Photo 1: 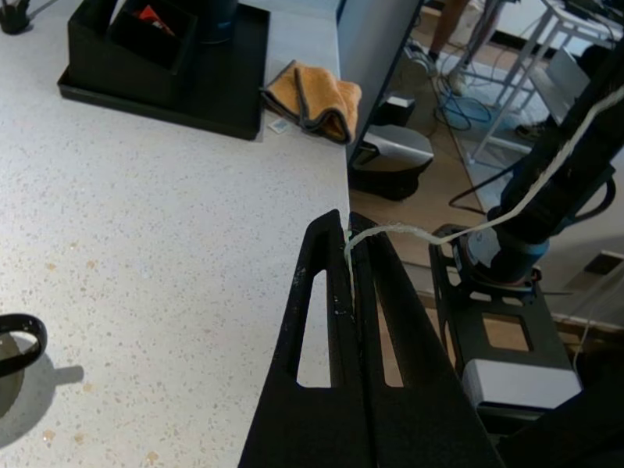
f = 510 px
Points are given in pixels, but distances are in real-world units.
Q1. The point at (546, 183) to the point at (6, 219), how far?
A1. From the point at (546, 183) to the point at (6, 219) it is 53.5 centimetres.

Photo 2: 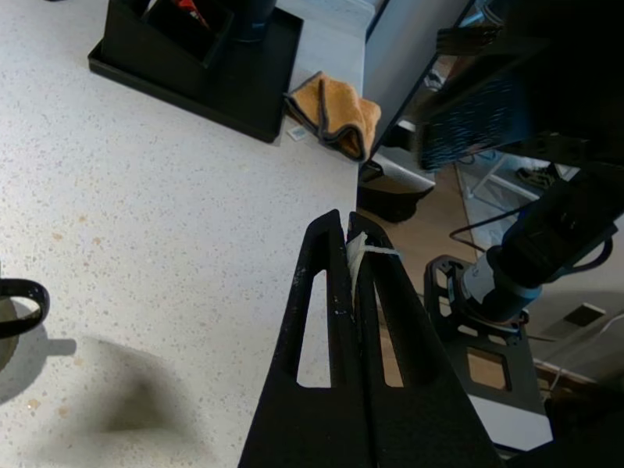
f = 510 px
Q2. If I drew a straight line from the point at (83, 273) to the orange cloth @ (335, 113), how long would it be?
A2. The point at (83, 273) and the orange cloth @ (335, 113) are 40.7 centimetres apart.

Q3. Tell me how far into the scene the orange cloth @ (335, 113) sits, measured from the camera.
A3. The scene depth at the orange cloth @ (335, 113) is 70.0 centimetres.

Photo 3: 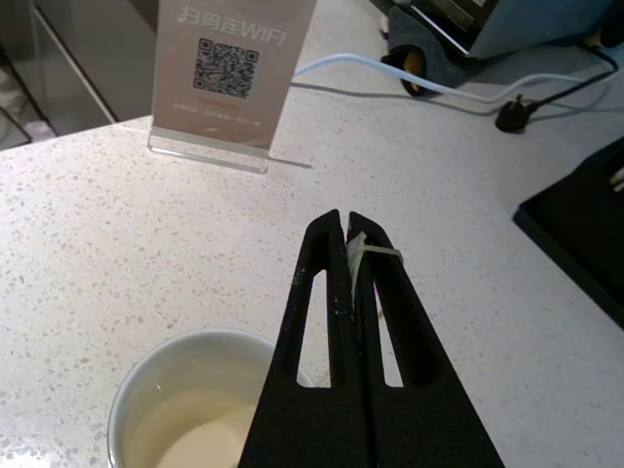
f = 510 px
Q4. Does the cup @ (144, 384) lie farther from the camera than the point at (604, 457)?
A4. no

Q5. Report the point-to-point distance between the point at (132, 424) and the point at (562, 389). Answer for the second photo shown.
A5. Measured point to point, the point at (132, 424) and the point at (562, 389) are 174.4 centimetres apart.

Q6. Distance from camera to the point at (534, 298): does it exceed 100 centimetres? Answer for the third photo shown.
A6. no

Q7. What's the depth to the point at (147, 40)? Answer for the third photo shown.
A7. The point at (147, 40) has a depth from the camera of 73.2 centimetres.

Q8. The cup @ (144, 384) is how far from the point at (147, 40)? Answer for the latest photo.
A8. Taking depth into account, the point at (147, 40) and the cup @ (144, 384) are 64.6 centimetres apart.

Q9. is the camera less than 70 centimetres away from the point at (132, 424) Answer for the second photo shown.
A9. yes

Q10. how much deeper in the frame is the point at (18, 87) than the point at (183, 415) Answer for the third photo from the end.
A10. The extra depth of the point at (18, 87) over the point at (183, 415) is 18.5 centimetres.

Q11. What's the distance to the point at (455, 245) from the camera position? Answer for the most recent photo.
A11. The photo places the point at (455, 245) at a depth of 44.7 centimetres.

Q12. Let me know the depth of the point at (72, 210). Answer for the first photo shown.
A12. From where the picture was taken, the point at (72, 210) is about 48.5 centimetres away.

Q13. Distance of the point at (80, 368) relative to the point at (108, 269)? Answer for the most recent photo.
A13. The point at (108, 269) and the point at (80, 368) are 7.0 centimetres apart.

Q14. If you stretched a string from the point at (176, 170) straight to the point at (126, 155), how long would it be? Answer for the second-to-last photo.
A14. The real-world distance between the point at (176, 170) and the point at (126, 155) is approximately 5.3 centimetres.

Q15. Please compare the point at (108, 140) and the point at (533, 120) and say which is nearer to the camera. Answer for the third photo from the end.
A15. Checking the point at (108, 140) against the point at (533, 120), the one with less depth is the point at (108, 140).

